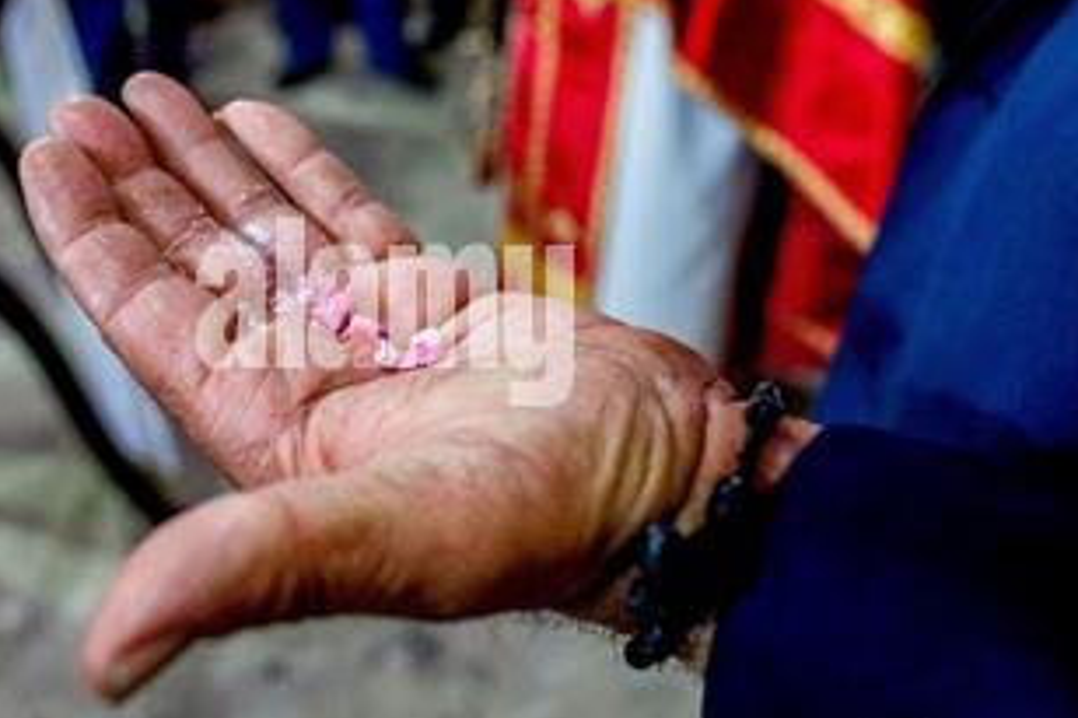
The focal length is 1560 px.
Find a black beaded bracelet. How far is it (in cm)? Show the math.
Position in the image: (701, 555)
Endpoints: (638, 667), (782, 394)
Size in the image = sqrt((782 - 638)^2 + (667 - 394)^2) = 309 px
Actual size: about 6.8 cm
Distance from the camera = focal length * actual size / size in the image = 1560 * 6.8 / 309 = 34.3 cm
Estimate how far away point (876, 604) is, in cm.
32.7
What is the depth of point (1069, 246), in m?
0.397
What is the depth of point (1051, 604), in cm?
32.0
